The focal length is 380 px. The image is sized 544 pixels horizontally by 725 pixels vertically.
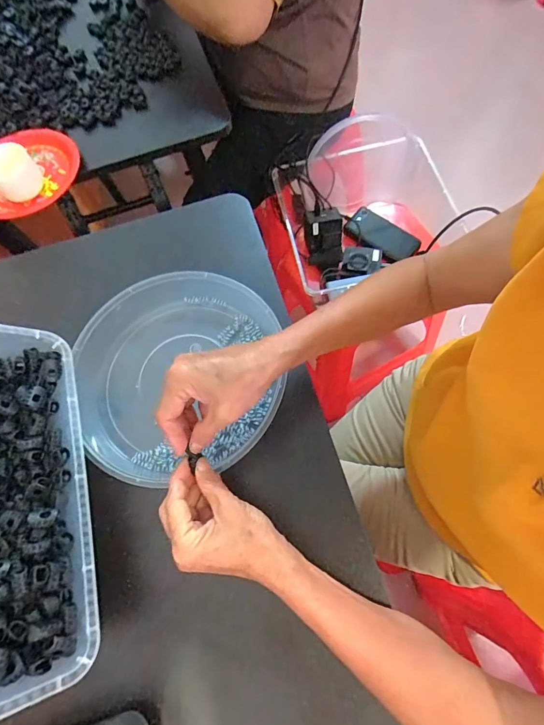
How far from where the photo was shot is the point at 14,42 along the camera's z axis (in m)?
0.670

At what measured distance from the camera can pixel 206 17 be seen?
2.133 feet

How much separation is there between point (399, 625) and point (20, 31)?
1025 millimetres

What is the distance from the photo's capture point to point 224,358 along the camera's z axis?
31.7cm

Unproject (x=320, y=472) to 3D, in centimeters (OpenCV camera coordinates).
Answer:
(5.1, 11.3, 38.9)

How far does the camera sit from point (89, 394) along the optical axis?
43.8 centimetres

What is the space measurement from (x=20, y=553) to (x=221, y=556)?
0.542 ft

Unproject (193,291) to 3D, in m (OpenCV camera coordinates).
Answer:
(-0.094, -0.087, 0.470)

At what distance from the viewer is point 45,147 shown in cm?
61.7

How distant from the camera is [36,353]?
39.3cm

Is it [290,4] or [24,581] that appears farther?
[290,4]

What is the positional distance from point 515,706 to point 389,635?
3.61 inches

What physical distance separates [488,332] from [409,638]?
243mm

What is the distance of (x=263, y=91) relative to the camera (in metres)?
0.805

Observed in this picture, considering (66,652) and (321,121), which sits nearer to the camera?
(66,652)

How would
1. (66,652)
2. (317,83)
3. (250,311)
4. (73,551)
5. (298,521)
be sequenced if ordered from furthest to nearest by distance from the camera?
(317,83)
(250,311)
(298,521)
(73,551)
(66,652)

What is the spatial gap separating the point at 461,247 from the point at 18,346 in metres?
0.428

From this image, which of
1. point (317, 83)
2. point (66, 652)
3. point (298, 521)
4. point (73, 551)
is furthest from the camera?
point (317, 83)

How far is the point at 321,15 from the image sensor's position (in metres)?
0.708

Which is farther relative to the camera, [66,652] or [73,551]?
[73,551]

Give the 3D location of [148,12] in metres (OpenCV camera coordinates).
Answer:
(-0.226, -0.646, 0.722)

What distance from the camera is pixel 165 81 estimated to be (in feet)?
2.146

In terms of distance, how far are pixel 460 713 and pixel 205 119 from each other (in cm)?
76.7
